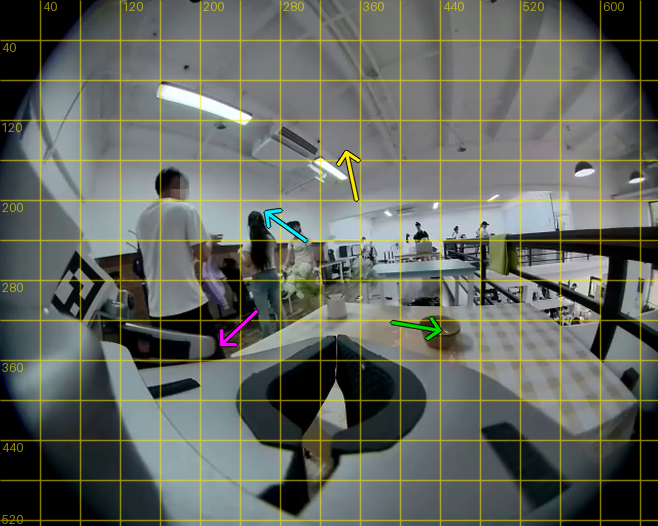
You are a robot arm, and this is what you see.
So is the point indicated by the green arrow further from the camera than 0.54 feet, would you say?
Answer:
Yes
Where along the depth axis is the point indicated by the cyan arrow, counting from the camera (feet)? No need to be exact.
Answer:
11 feet
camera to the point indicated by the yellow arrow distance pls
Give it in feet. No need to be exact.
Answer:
11 feet
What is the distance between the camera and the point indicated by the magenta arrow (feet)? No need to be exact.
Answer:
5 feet
